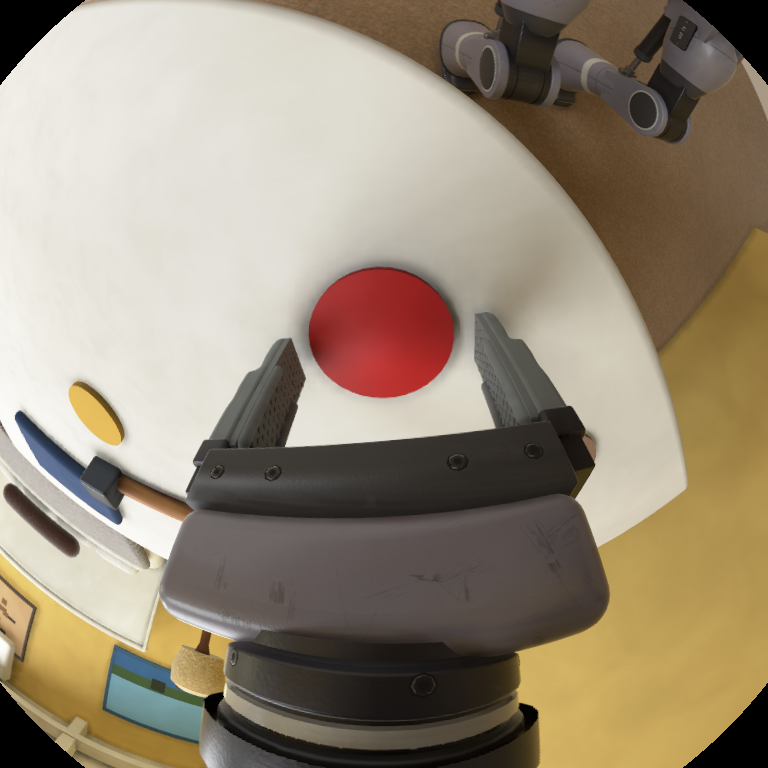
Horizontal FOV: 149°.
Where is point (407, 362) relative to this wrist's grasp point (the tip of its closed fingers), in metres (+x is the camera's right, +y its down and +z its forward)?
(0.013, 0.007, 0.009)

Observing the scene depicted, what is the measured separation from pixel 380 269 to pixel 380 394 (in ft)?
0.251

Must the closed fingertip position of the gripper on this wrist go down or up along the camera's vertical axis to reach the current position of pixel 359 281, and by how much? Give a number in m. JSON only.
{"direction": "up", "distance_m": 0.031}

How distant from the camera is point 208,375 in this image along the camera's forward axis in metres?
0.182

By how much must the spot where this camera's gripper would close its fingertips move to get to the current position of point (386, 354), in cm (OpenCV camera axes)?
(0.1, 0.3, 0.4)

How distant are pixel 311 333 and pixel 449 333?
0.075m

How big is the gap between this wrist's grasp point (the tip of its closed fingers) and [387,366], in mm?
13

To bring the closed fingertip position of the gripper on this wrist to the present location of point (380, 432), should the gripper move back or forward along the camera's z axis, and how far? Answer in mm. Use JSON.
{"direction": "forward", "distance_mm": 57}

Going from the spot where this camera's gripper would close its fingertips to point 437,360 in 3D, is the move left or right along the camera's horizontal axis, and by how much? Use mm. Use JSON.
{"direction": "right", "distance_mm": 30}

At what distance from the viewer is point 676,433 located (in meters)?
0.218

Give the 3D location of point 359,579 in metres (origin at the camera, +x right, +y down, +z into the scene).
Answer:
(-0.004, 0.034, 0.042)

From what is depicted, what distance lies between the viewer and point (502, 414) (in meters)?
0.110

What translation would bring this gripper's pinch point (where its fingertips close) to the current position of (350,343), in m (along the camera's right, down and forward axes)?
(-0.018, -0.002, 0.001)

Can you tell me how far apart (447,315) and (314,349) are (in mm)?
75

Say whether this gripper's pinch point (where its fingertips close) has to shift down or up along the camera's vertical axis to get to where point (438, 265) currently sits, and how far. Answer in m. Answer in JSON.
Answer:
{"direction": "up", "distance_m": 0.040}

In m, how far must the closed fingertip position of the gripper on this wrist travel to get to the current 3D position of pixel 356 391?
0.039

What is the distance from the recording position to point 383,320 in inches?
5.71

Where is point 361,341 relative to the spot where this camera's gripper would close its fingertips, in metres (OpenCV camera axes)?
(-0.012, -0.003, 0.000)

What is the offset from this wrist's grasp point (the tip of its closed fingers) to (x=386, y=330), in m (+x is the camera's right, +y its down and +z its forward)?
(0.001, -0.008, -0.004)

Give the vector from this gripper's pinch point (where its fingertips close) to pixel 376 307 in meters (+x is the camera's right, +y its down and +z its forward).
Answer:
(-0.004, -0.019, -0.010)
